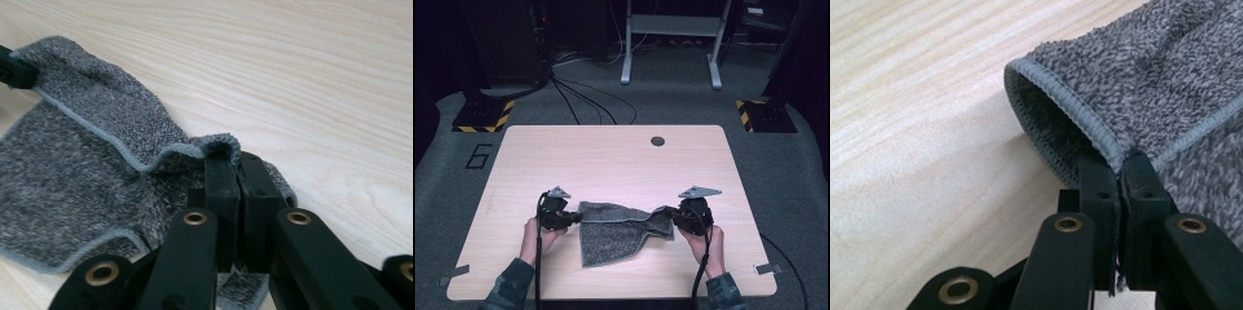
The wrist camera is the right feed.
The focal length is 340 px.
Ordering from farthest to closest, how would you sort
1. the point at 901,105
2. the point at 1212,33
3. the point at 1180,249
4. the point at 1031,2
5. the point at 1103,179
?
the point at 1031,2
the point at 901,105
the point at 1212,33
the point at 1103,179
the point at 1180,249

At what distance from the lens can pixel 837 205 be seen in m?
0.123

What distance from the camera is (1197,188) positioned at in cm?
11.8

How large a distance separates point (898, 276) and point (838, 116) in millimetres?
64

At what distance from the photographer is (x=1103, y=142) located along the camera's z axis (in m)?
0.092

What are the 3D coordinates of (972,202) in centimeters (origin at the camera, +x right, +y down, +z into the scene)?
(-2.3, 1.8, 12.7)

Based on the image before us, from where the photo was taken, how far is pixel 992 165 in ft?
0.435

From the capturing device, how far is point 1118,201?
0.264ft

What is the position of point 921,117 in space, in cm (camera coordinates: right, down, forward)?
(-4.4, -1.4, 13.8)

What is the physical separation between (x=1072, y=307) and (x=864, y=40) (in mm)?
142

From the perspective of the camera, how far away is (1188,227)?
69 millimetres

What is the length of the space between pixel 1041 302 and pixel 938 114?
103mm

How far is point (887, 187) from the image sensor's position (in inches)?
4.99

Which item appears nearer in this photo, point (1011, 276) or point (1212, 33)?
point (1011, 276)

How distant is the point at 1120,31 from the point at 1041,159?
5.4 cm

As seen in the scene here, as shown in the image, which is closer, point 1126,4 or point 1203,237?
point 1203,237

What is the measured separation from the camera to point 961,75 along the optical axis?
14.6cm

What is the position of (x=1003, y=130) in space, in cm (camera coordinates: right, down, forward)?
(-1.3, -1.0, 13.8)

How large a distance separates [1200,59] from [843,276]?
0.136 metres

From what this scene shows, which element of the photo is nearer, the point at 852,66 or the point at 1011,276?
the point at 1011,276

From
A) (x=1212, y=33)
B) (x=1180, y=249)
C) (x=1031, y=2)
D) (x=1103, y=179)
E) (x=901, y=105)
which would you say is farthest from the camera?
(x=1031, y=2)

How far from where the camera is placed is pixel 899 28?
0.152 meters

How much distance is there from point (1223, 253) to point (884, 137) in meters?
0.121
